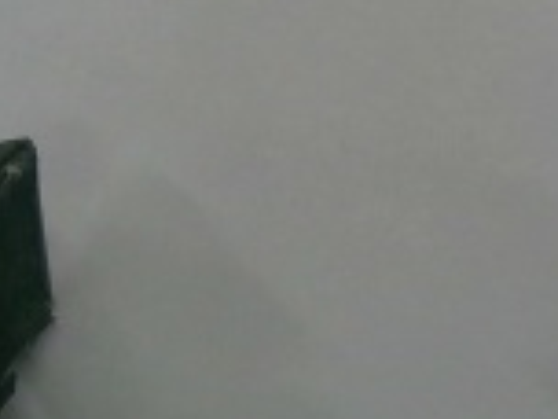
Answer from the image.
The surface at [97, 207] sits 11.9 centimetres from the camera.
Going straight from the surface at [306, 9] to the surface at [16, 200] covers 6.2 centimetres.
Of the surface at [174, 376] and the surface at [12, 12], the more remote from the camera is the surface at [12, 12].
The surface at [306, 9] appears at a camera distance of 12.9 centimetres.
The 3D distance between the surface at [435, 417] and the surface at [174, 376] comes to 3.5 centimetres.
